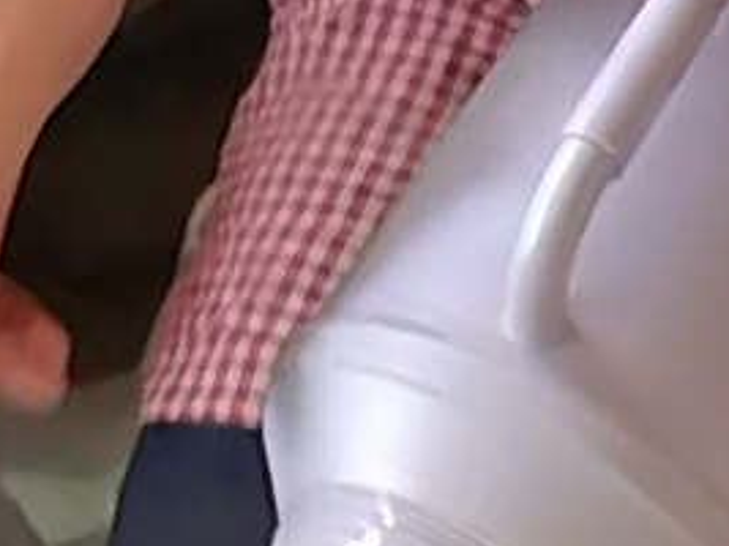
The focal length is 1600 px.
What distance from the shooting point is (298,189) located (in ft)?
1.679

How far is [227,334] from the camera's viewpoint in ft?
1.611

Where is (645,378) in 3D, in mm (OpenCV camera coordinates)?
(64, 24, 365)

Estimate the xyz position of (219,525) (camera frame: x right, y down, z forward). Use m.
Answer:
(-0.042, 0.073, 0.463)

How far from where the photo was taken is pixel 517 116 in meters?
0.417

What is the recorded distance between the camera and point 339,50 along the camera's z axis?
1.764 ft

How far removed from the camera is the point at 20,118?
1.176ft

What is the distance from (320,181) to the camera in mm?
508

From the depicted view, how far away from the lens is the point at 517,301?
0.345m

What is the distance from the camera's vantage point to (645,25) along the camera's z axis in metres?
0.356

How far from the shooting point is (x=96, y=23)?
376mm

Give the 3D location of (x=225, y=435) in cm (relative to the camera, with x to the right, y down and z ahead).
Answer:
(-4.1, 4.8, 47.1)

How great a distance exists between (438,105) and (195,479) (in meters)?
0.146
